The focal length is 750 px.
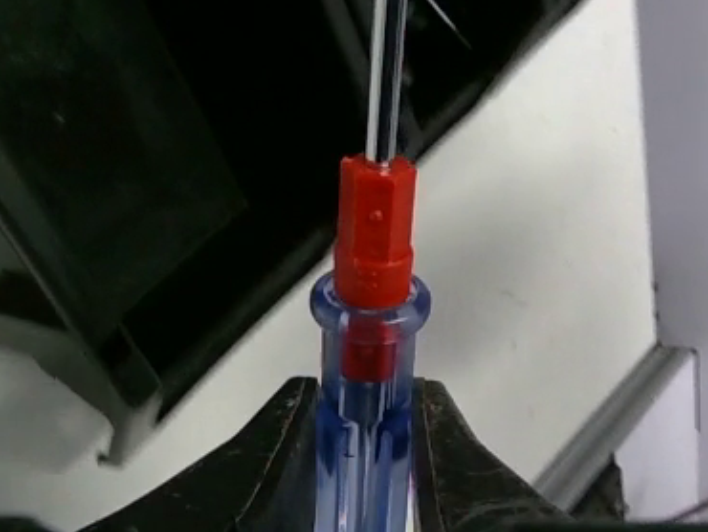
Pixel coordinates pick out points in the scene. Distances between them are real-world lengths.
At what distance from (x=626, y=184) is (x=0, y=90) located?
477 millimetres

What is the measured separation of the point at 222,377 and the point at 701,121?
20.33 inches

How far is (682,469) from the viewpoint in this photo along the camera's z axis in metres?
0.734

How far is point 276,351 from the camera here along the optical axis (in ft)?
1.047

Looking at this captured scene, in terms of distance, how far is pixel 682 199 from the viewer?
67.1cm

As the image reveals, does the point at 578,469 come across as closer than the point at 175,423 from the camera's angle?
No

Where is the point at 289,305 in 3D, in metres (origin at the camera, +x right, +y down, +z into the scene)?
(-0.027, 0.017, 0.324)

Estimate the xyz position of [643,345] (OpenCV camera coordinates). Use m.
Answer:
(0.253, 0.069, 0.638)

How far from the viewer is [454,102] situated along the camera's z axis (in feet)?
1.088

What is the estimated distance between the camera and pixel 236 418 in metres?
0.305

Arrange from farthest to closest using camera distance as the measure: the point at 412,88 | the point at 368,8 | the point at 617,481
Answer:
the point at 617,481
the point at 412,88
the point at 368,8

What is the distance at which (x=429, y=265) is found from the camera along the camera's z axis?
397 millimetres

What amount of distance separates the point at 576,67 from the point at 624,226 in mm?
145

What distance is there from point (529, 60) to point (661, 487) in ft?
1.460

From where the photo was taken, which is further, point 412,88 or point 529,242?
point 529,242

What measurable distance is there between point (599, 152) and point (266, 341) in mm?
333

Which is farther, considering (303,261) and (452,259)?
(452,259)

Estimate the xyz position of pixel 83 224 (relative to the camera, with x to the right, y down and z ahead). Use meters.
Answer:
(-0.088, -0.013, 0.250)

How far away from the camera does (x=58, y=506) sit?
0.819 ft

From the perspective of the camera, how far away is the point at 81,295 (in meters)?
0.169

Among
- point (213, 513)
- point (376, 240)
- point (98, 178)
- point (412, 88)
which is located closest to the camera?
point (213, 513)

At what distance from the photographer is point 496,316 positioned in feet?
1.478

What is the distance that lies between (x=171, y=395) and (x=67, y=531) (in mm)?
69
